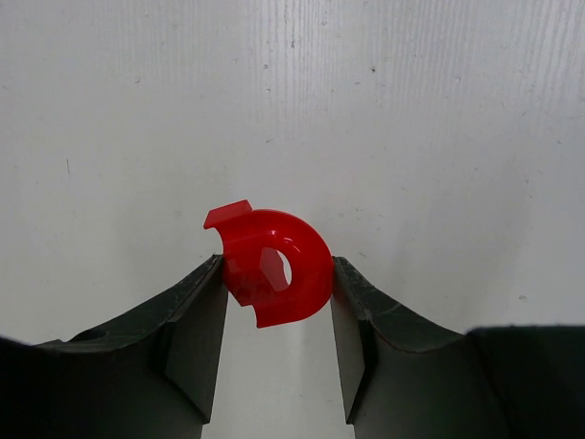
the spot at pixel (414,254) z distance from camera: 23 cm
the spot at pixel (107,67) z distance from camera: 24 cm
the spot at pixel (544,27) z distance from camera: 19 cm
